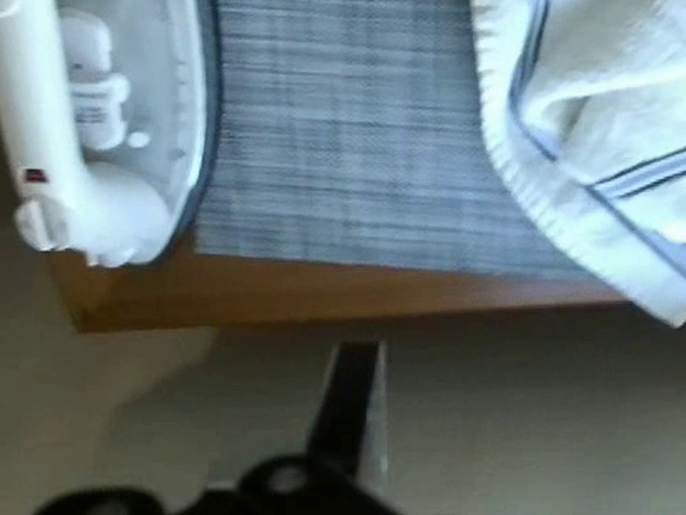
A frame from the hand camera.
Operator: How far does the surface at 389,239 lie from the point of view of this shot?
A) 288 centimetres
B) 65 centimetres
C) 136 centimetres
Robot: B
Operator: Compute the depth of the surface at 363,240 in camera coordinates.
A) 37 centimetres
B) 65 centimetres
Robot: B
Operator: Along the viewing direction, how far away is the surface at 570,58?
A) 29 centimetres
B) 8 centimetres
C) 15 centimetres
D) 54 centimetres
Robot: D
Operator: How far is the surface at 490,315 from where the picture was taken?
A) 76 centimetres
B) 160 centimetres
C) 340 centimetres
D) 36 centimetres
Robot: A
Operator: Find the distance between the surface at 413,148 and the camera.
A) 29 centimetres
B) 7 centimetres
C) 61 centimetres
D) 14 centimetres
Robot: C
